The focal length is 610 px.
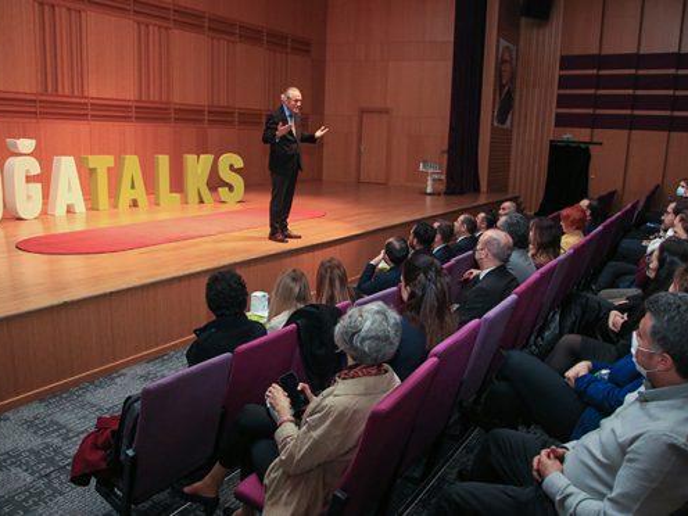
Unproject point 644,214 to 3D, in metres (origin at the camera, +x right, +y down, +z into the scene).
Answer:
(4.39, -0.64, 8.98)

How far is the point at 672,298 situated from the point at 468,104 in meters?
9.84

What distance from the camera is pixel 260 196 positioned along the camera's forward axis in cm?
990

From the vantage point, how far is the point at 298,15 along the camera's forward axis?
11.9 meters

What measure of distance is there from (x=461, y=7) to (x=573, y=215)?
672cm

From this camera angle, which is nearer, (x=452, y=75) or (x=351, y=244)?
(x=351, y=244)

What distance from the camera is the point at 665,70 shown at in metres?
10.4

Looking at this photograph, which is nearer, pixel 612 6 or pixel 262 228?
pixel 262 228

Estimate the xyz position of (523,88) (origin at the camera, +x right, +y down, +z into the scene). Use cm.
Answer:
(344, -325, 1175)

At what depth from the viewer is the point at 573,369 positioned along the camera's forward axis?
8.65ft

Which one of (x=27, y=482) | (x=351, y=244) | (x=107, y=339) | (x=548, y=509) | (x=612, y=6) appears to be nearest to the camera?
(x=548, y=509)

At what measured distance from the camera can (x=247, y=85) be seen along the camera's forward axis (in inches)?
430

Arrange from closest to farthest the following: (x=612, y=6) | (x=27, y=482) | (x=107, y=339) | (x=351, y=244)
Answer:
(x=27, y=482)
(x=107, y=339)
(x=351, y=244)
(x=612, y=6)

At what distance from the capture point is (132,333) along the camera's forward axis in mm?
4078

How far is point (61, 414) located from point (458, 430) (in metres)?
2.13

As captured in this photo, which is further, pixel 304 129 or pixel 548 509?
pixel 304 129

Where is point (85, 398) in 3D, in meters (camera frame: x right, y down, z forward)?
(-1.49, 0.81, 3.54)

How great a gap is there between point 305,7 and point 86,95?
17.5 ft

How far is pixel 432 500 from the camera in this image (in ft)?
8.37

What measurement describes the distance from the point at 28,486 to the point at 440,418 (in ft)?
5.87

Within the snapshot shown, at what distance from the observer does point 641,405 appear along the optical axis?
1.70 meters

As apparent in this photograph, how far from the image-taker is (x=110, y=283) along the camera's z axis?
4.09 meters

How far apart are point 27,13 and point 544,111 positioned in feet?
28.5
